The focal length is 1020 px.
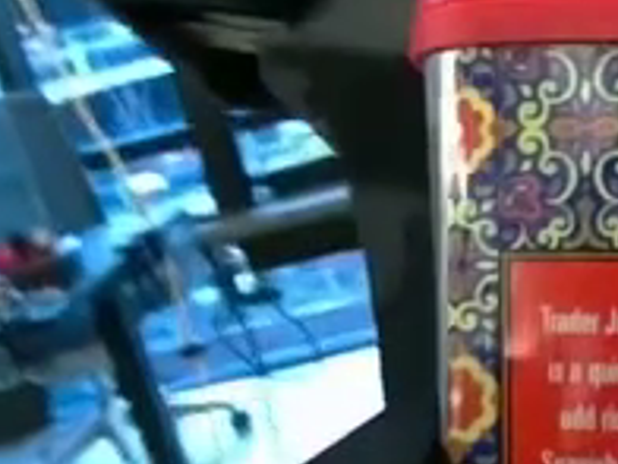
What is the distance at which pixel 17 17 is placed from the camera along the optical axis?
11.029ft

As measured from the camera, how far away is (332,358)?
321.5cm

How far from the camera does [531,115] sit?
8.2 cm

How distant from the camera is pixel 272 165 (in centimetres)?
121.1

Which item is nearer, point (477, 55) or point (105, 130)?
point (477, 55)

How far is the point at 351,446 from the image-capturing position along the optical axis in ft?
0.289

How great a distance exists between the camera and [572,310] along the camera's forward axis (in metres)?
0.080

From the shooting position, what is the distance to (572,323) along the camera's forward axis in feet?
0.263

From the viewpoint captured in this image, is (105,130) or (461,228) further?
(105,130)

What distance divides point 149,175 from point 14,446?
1.020 metres

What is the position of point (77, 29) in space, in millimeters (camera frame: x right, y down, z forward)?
(-666, -606, 3326)

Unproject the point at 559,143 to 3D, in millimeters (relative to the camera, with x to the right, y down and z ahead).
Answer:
(20, -7, 81)

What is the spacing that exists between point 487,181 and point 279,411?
9.846 ft

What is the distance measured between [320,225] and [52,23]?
95.82 inches

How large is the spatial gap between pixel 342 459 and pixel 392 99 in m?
0.082

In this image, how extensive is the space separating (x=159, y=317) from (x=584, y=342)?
2.377 meters

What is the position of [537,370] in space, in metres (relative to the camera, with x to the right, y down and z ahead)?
(0.018, 0.011, 0.081)

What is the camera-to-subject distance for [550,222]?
8.1 cm

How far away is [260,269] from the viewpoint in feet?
3.848
